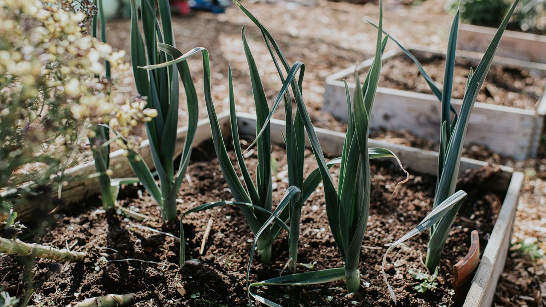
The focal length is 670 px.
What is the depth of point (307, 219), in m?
1.830
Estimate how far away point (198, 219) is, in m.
1.777
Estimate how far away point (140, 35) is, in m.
1.575
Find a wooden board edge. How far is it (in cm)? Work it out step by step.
Position in the image: (337, 143)
Opposite edges: (239, 122), (512, 172)
Apparent size = √((512 - 239)² + (172 - 122)²) = 278 px
Real size ≈ 89.1 cm
Depth = focal length × real size / apparent size = 670 × 89.1 / 278 = 214.7 cm
